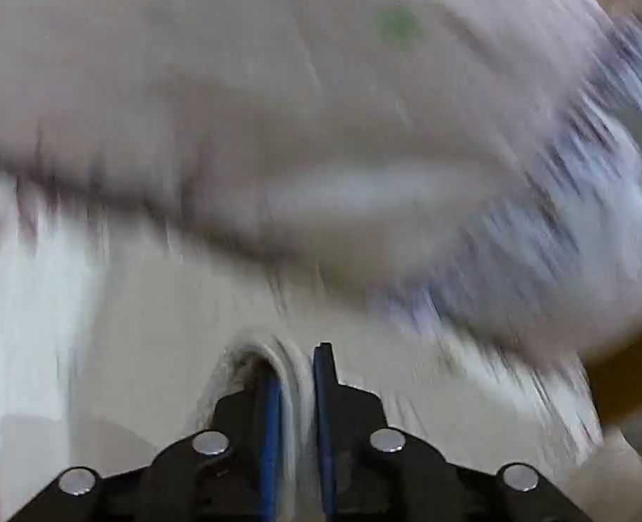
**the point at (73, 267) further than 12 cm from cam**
yep

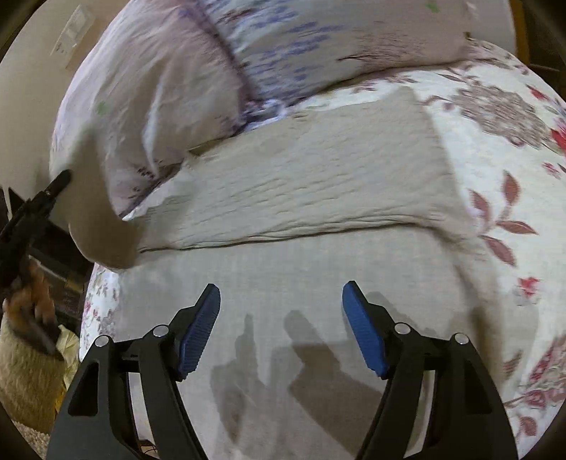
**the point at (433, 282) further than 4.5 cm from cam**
yep

